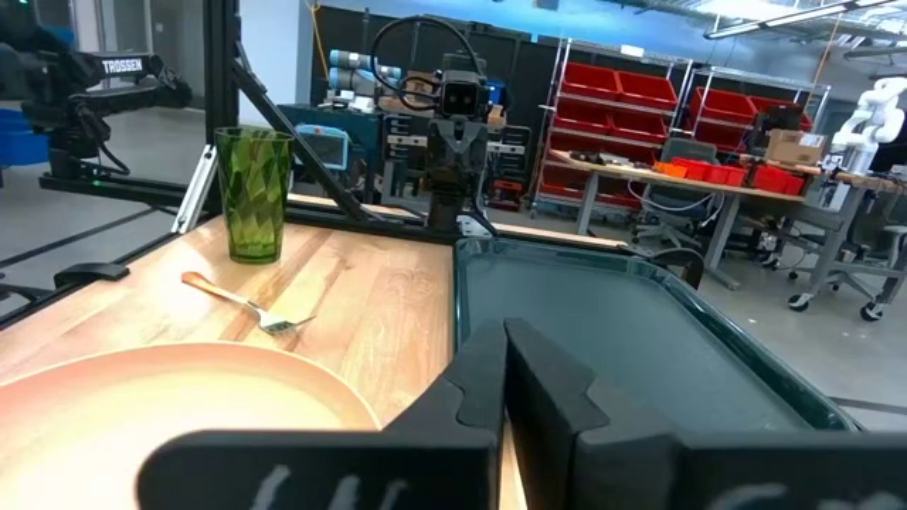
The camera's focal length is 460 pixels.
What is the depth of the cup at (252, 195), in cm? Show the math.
Actual size ≈ 7.0 cm
Edges: (221, 195), (286, 195)
Size in pixels = 286 − 221 = 65 px
Distance = focal length × actual size / size in pixels = 460 × 7.0 / 65 = 49.5 cm
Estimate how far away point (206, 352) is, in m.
0.34
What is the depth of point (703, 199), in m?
3.54
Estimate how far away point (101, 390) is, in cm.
31.2
